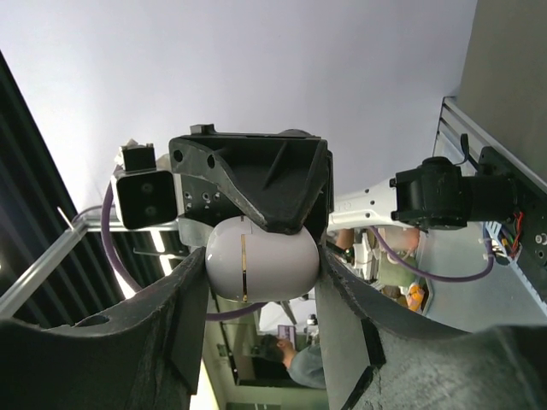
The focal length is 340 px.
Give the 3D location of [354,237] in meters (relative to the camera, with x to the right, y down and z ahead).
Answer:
(0.352, 0.127, 1.460)

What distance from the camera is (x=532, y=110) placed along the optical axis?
0.407 meters

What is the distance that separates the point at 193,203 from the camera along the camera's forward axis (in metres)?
0.237

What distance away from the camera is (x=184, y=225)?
23.1 centimetres

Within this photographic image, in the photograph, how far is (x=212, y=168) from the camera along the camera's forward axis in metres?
0.191

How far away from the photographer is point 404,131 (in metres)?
0.724

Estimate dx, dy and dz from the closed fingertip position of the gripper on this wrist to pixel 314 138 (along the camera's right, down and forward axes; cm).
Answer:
(2.8, -6.0, 4.4)

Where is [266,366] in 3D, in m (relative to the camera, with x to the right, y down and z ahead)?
(-0.087, 1.950, 4.082)

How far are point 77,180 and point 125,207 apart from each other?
76.1 cm

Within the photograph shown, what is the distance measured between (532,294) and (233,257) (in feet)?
1.467

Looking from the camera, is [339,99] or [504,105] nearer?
[504,105]

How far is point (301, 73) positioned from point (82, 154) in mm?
571

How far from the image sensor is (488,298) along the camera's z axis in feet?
1.689

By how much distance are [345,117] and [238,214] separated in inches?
22.10

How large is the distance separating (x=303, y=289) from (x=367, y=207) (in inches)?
14.98

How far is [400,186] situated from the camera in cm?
44.8

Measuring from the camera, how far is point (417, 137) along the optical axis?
2.391ft

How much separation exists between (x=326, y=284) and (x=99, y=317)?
68 millimetres

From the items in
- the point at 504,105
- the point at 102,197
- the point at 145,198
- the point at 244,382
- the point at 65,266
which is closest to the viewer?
the point at 145,198

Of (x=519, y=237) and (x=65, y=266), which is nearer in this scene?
(x=519, y=237)

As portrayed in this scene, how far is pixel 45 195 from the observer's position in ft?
7.130

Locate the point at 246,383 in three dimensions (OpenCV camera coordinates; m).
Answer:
(-0.333, 2.179, 4.134)

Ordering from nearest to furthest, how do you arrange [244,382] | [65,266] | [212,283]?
[212,283] < [65,266] < [244,382]

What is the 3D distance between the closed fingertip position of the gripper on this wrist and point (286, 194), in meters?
0.029

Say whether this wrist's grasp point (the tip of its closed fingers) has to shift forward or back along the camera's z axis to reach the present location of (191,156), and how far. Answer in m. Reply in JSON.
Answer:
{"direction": "forward", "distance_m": 0.055}

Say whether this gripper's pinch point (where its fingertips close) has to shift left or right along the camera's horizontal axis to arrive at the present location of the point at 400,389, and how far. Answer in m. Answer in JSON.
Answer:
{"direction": "right", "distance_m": 0.026}

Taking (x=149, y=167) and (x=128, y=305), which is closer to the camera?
(x=128, y=305)
